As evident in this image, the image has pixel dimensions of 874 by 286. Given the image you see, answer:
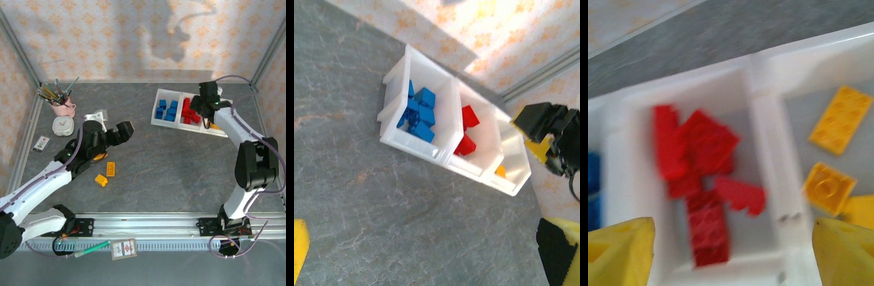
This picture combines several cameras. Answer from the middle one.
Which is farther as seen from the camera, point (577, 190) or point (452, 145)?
point (577, 190)

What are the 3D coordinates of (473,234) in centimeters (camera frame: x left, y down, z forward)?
(-6.9, 17.2, 44.9)

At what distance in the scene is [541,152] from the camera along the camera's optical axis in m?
0.404

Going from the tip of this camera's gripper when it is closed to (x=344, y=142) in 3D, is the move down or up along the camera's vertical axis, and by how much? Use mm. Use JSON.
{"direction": "up", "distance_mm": 36}

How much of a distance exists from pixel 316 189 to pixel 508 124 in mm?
460

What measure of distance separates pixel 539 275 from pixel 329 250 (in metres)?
0.486

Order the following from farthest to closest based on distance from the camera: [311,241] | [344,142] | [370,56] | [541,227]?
[370,56], [344,142], [311,241], [541,227]

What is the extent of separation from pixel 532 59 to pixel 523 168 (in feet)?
1.271

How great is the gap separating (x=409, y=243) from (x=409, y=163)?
0.430 feet

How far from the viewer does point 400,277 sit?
12.24 inches

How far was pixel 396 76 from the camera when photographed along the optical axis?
1.313 feet

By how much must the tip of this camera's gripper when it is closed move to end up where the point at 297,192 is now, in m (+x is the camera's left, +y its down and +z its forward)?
(0.158, 0.024, 0.169)

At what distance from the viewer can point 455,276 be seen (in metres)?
0.377

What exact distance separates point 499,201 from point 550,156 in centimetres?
23.1

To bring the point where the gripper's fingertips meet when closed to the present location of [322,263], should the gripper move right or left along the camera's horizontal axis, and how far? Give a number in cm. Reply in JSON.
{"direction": "left", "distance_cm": 12.3}

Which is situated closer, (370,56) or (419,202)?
(419,202)

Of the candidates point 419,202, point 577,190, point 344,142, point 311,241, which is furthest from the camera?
point 577,190

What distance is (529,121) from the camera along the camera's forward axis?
1.189 feet

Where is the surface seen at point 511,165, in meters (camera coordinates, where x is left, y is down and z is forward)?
(-0.177, 0.055, 0.577)

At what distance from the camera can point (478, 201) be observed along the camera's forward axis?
501 mm

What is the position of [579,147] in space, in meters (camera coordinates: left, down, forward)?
(-0.191, 0.007, 0.330)

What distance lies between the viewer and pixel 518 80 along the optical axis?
0.832 meters

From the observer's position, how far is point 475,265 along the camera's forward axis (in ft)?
1.372

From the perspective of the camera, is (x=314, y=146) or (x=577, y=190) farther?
(x=577, y=190)

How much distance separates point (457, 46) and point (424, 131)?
0.341 metres

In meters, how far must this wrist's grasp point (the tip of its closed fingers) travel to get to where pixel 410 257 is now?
0.276

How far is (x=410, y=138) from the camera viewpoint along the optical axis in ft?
1.216
